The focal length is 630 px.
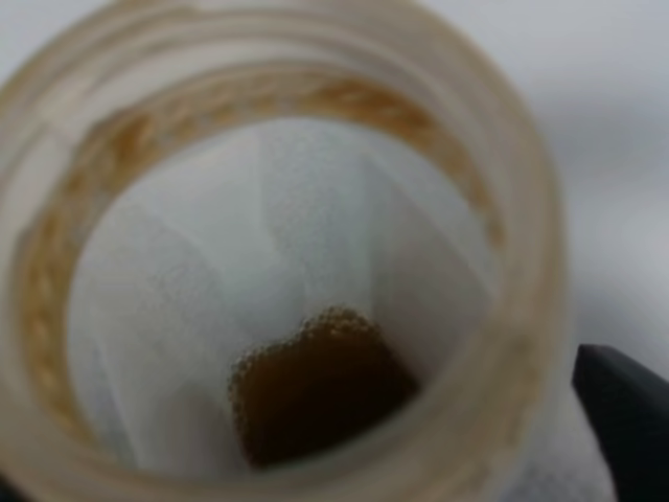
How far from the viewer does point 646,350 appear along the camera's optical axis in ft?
0.571

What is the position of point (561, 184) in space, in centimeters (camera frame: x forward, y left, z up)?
(20.0, -7.2, 2.2)

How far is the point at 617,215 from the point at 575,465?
0.077m

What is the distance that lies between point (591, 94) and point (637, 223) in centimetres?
5.2

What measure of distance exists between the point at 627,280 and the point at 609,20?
0.106 meters

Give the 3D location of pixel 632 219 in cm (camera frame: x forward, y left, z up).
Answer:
(19.4, -9.2, 1.1)

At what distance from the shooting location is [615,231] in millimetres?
193

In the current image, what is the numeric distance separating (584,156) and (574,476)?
0.101 meters

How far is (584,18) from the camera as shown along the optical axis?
9.22 inches

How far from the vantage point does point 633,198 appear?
198 mm

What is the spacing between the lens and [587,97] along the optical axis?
0.218 metres

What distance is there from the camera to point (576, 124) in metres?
0.213

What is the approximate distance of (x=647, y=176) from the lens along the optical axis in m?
0.201

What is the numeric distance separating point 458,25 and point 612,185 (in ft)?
0.271

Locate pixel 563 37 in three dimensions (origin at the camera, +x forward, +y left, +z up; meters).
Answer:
(0.231, -0.084, 0.079)

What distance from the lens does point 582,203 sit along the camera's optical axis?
0.652ft

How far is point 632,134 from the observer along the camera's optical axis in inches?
8.24

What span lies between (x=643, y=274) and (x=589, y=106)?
0.064 m
